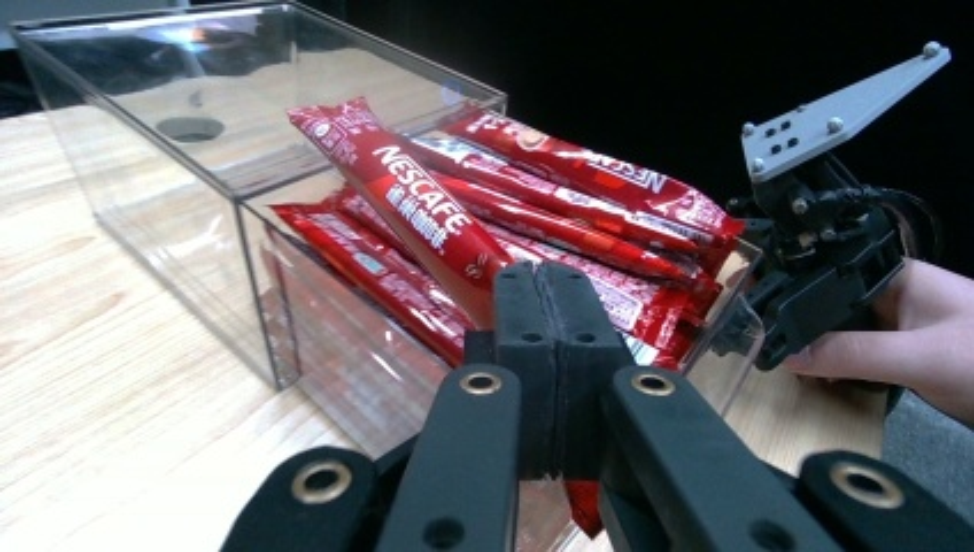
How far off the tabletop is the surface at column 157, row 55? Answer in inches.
3.7
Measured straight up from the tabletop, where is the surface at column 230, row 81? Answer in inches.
2.7
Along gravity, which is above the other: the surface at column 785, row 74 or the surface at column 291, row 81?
surface at column 785, row 74
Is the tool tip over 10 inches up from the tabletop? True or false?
False.
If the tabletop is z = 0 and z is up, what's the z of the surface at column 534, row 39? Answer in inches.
2.9
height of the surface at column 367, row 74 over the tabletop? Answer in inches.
3.6
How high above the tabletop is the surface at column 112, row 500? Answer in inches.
0.0
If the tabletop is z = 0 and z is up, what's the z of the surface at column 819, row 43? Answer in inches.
5.5
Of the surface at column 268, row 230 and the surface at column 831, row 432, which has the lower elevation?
surface at column 831, row 432
